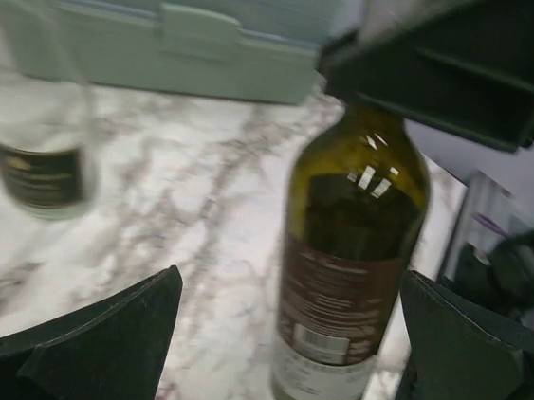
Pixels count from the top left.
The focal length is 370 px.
How close are the fingertips to the bottle near (345, 284), distance-wise? No need to be exact. -> The Euclidean distance from the gripper fingertips to the bottle near (345, 284) is 41 mm.
